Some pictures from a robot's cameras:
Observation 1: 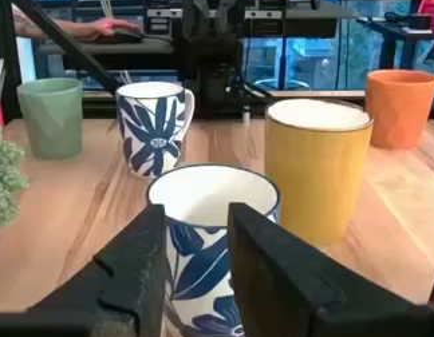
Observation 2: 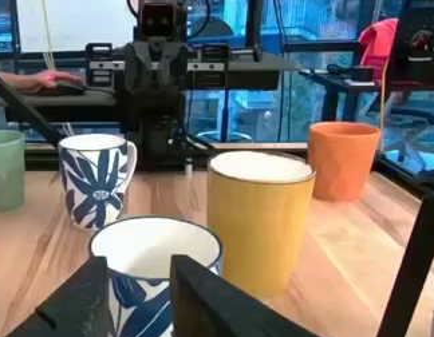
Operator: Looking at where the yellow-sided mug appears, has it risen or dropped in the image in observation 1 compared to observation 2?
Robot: risen
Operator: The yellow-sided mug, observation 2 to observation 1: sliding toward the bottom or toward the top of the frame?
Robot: toward the top
